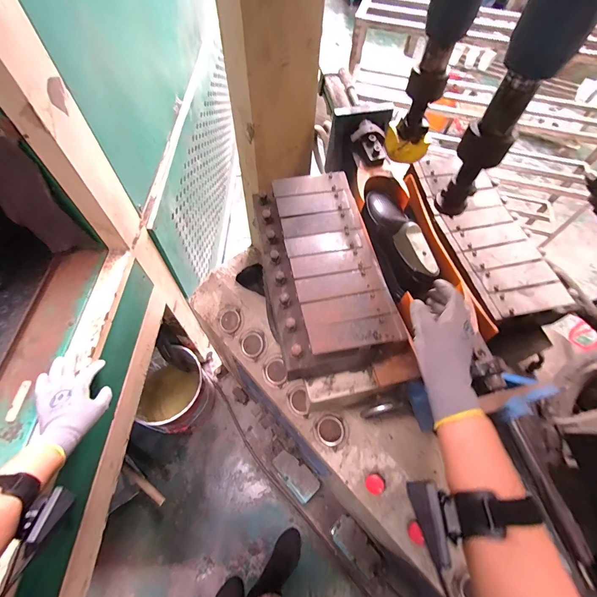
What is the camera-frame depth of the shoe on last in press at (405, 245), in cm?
64.8
